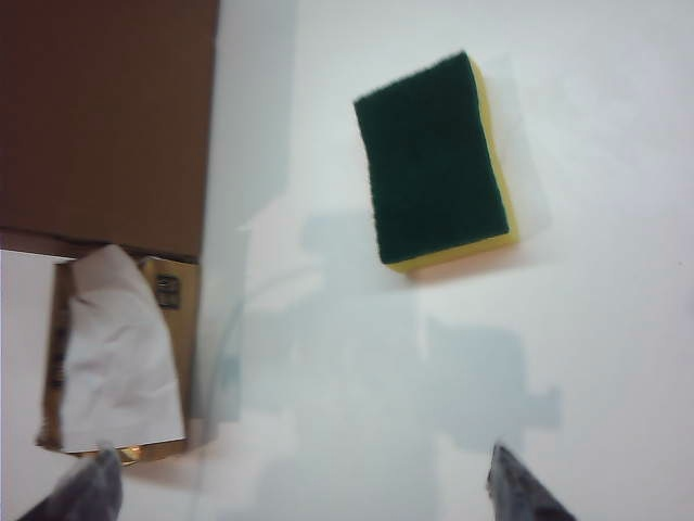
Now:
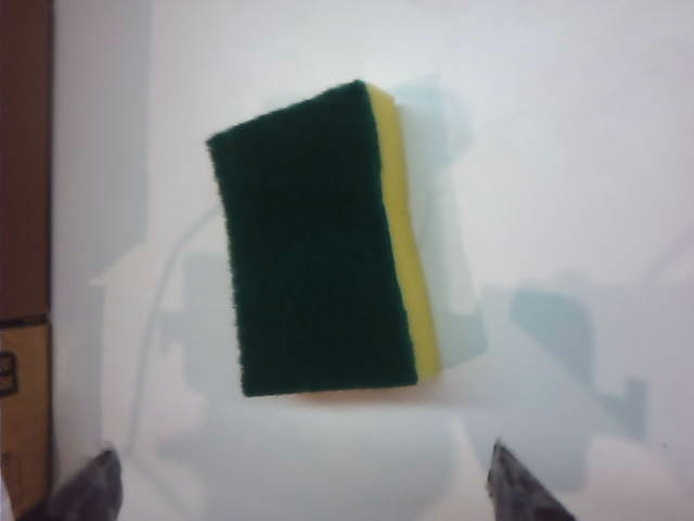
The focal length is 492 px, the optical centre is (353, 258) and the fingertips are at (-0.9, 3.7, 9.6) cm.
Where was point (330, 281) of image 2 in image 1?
[443, 177]
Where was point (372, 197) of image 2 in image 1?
[474, 120]
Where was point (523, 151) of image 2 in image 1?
[570, 94]
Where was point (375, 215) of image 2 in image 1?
[476, 130]
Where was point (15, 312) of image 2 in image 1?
[178, 250]
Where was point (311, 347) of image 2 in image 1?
[430, 221]
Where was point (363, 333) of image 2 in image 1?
[469, 205]
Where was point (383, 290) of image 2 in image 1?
[482, 175]
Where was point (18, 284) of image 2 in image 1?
[184, 229]
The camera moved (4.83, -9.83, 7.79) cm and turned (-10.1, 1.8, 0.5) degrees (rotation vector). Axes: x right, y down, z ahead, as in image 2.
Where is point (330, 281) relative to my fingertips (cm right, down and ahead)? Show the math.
Same point in image 1: (443, 177)
Lens distortion: small
Without the rotation = (443, 177) rotated by (10.1, -1.8, -0.5) degrees = (430, 84)
Parallax in y = 84 - 281 = -197 px
Pixels from centre = 84 - 258 = -174 px
Depth = (focal length · move down - pixels from centre · move ahead) / parallax = (492 · (-9.83) - (-174) · 7.79) / (-197) = (-4836.36 - (-1355.46)) / (-197) = -3480.9 / (-197) = 17.7 cm
Right of the camera = (x - centre x) · depth / focal length = (330 - 353) · 17.7 / 492 = -0.8 cm
Down from the camera = (y - centre y) · depth / focal length = (281 - 258) · 17.7 / 492 = 0.8 cm
Offset = (right, down, depth) - fingertips = (-0.8, 0.8, 17.7) - (-0.9, 3.7, 9.6) = (0.1, -2.9, 8.1) cm
Between the fingers? no
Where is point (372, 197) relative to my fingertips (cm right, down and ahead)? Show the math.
Same point in image 1: (474, 120)
Lens distortion: small
Without the rotation = (474, 120) rotated by (10.1, -1.8, -0.5) degrees = (464, 21)
Parallax in y = 21 - 197 = -176 px
Pixels from centre = 21 - 258 = -237 px
Depth = (focal length · move down - pixels from centre · move ahead) / parallax = (492 · (-9.83) - (-237) · 7.79) / (-176) = (-4836.36 - (-1846.23)) / (-176) = -2990.13 / (-176) = 17.0 cm
Right of the camera = (x - centre x) · depth / focal length = (372 - 353) · 17.0 / 492 = 0.7 cm
Down from the camera = (y - centre y) · depth / focal length = (197 - 258) · 17.0 / 492 = -2.1 cm
Offset = (right, down, depth) - fingertips = (0.7, -2.1, 17.0) - (-0.9, 3.7, 9.6) = (1.6, -5.8, 7.4) cm
Between the fingers? no
